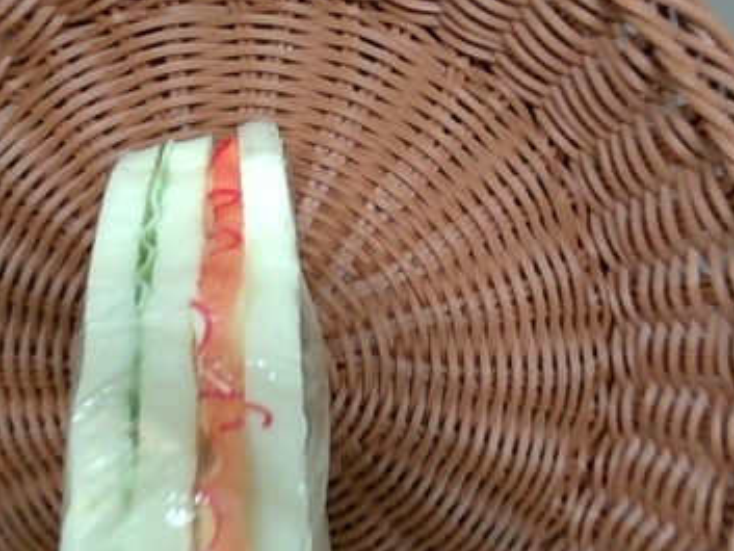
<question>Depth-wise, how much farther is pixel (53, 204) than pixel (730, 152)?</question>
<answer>39 mm.</answer>
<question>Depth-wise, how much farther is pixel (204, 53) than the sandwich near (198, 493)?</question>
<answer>83 mm.</answer>
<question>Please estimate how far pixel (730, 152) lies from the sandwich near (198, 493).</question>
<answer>145 mm.</answer>
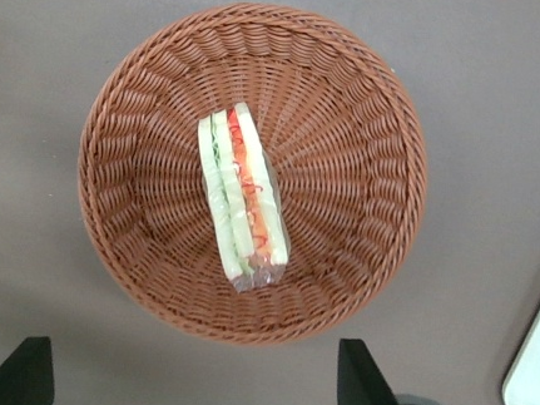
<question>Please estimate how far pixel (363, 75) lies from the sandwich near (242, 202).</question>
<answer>144 mm.</answer>
